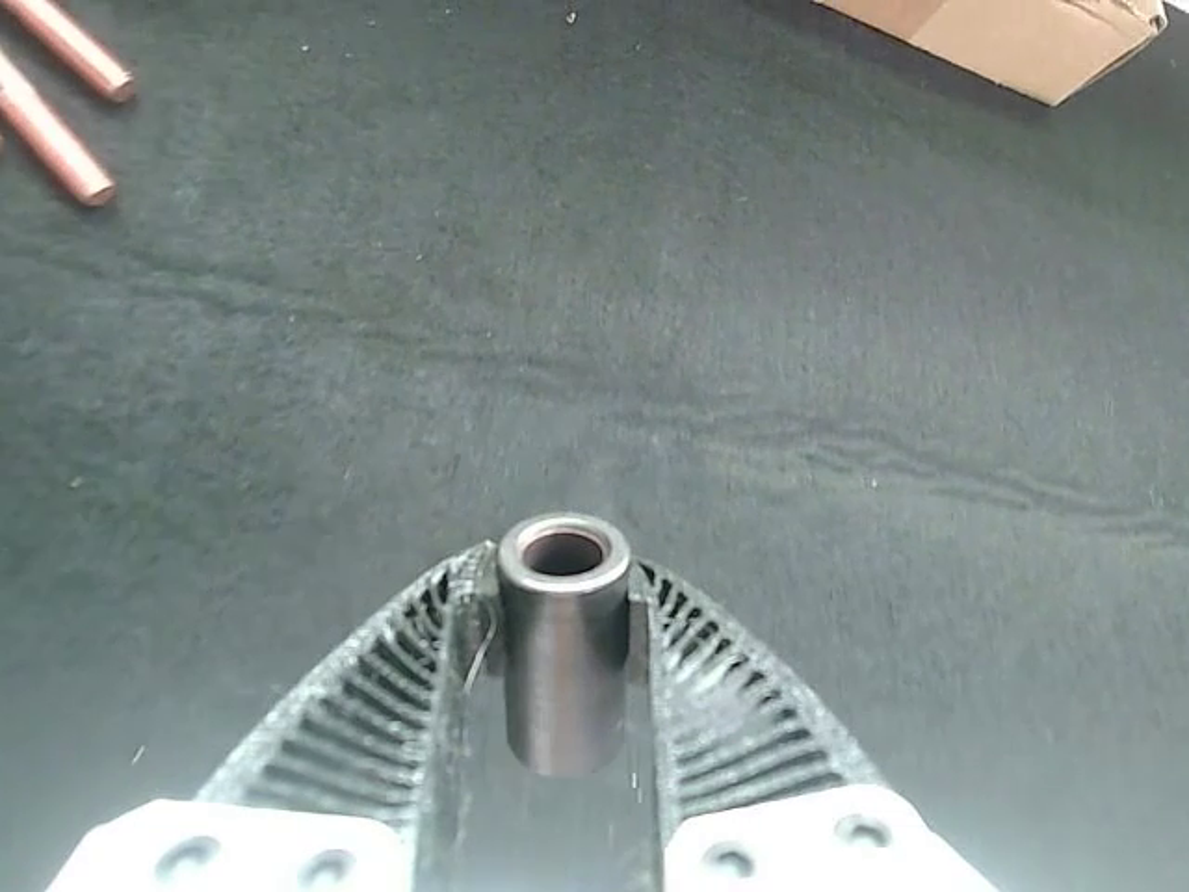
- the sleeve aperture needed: 0.019 meters
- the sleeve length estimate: 0.042 meters
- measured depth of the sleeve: 0.120 meters
